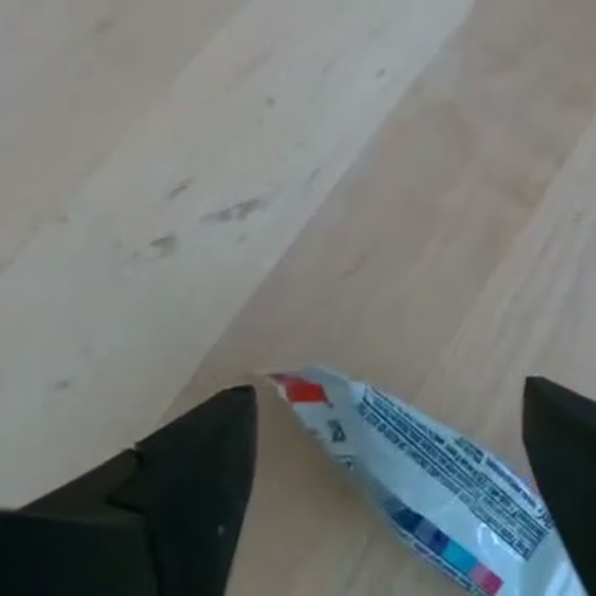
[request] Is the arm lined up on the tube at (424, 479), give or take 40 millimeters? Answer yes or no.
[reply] Yes.
